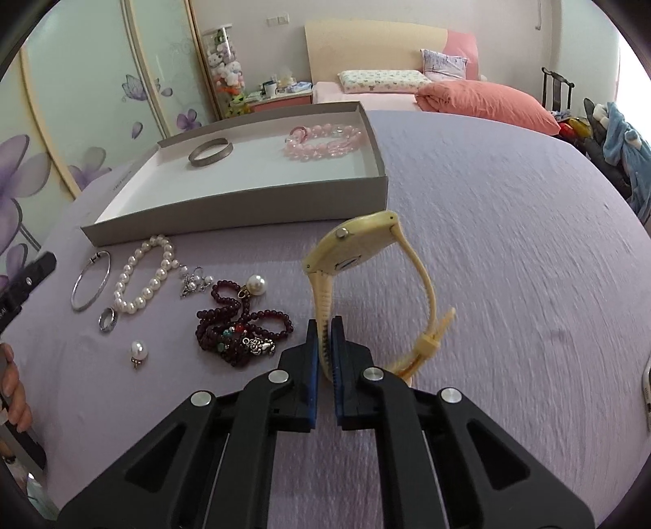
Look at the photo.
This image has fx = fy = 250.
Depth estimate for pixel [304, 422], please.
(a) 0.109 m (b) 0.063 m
(b) 0.063 m
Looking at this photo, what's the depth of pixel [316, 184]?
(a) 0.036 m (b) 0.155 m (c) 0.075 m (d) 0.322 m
(b) 0.155 m
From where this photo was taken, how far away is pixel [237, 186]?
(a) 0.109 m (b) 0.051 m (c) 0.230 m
(c) 0.230 m
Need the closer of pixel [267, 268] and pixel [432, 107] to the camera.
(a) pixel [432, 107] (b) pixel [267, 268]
(b) pixel [267, 268]
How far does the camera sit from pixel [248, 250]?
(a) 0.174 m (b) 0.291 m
(a) 0.174 m
